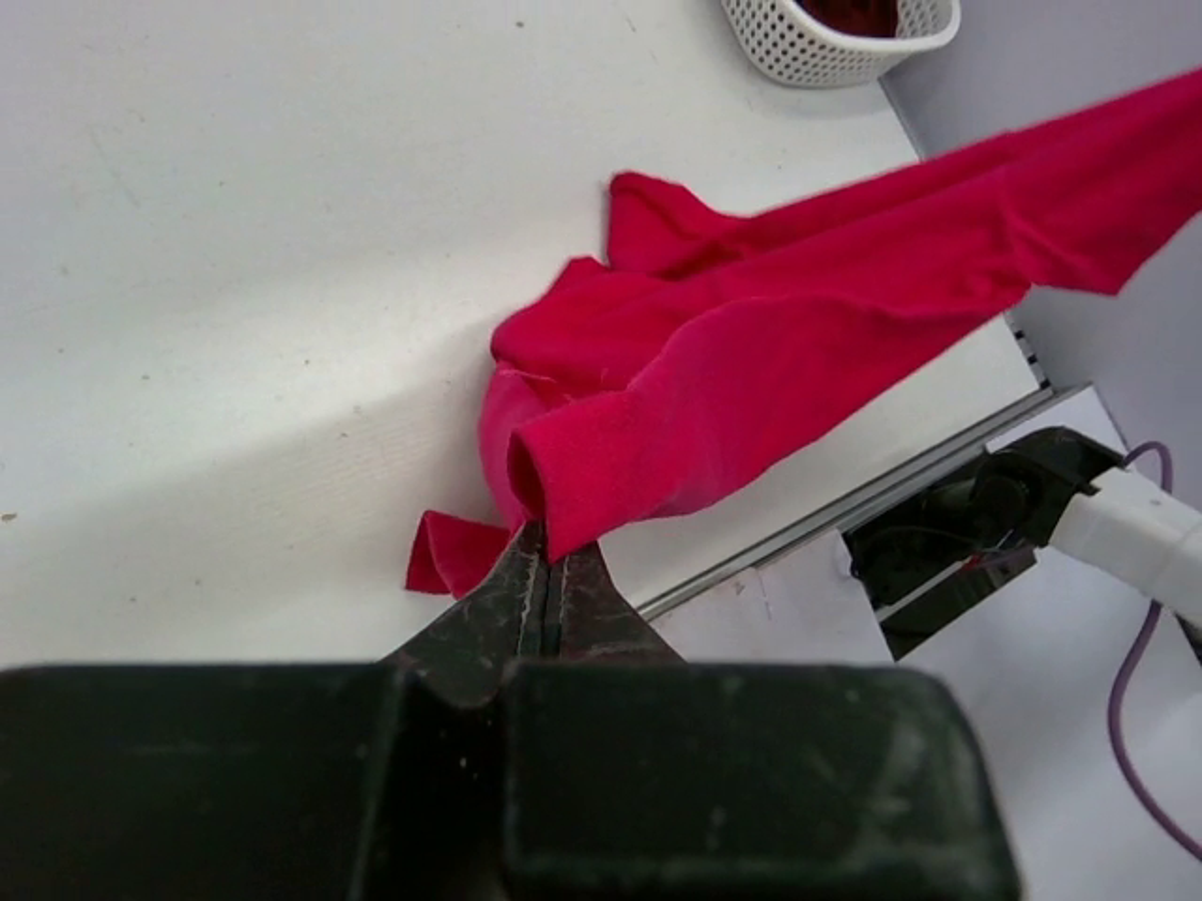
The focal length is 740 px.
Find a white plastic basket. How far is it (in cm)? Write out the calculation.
Location: (785, 42)
Edge pixels: (740, 44), (945, 44)
Span in pixels = 945 - 740 = 205 px
True span ~ 19.5 cm
Distance from the camera = focal length * true span / span in pixels = 740 * 19.5 / 205 = 70.4 cm
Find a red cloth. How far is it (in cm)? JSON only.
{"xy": [611, 417], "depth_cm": 14.7}
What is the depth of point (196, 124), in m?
0.500
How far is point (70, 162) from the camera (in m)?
0.465
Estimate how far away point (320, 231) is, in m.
0.515
